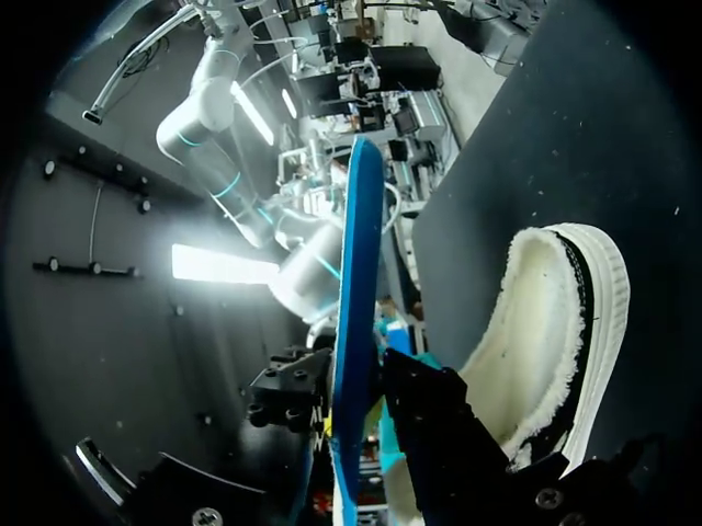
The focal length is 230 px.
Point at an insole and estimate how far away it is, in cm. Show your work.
Position in the image: (357, 274)
Edges: (336, 330), (372, 332)
Size in the image = sqrt((372 - 336)^2 + (332 - 330)^2) = 36 px
Actual size ≈ 1.2 cm
Depth = focal length * actual size / size in the image = 230 * 1.2 / 36 = 7.7 cm
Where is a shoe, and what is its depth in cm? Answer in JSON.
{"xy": [548, 328], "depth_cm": 10.5}
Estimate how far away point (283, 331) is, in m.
5.01
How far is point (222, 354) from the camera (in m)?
2.94
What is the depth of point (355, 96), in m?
1.66
